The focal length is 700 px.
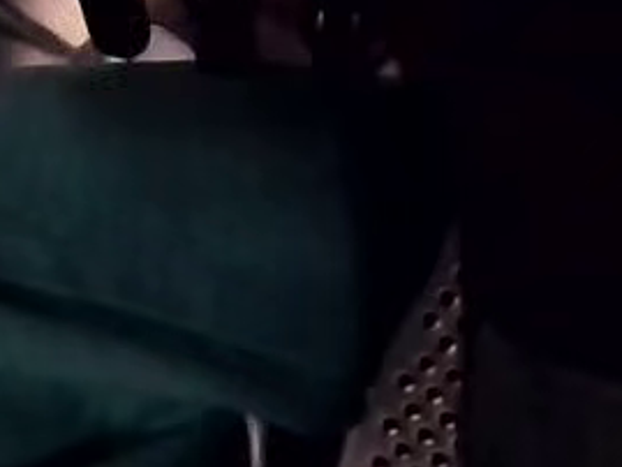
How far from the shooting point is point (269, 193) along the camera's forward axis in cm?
10.5

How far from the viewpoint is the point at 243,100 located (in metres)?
0.106

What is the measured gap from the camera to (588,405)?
7.8 centimetres

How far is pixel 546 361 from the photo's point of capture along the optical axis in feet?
0.251

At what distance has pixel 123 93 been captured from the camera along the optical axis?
0.108 meters

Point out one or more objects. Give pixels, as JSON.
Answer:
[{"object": "perforated metal drum", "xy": [403, 451]}]

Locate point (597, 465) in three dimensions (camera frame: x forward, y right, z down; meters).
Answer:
(0.081, 0.032, 0.026)

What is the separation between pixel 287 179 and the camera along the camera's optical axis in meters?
0.105

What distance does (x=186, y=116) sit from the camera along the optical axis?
0.107 metres

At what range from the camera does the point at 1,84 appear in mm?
109
